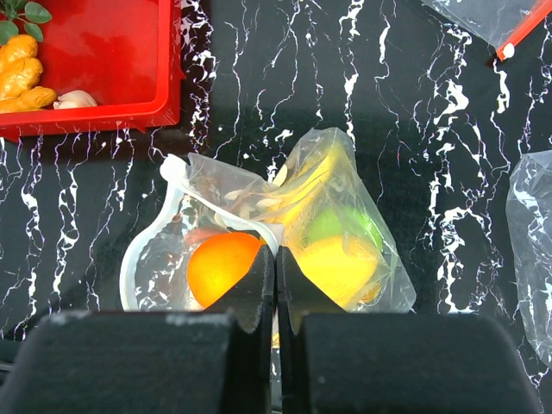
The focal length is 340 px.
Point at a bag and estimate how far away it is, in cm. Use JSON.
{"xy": [530, 194], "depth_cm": 36.9}
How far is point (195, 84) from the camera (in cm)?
43.2
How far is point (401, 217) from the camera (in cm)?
38.7
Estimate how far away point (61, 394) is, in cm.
3.0
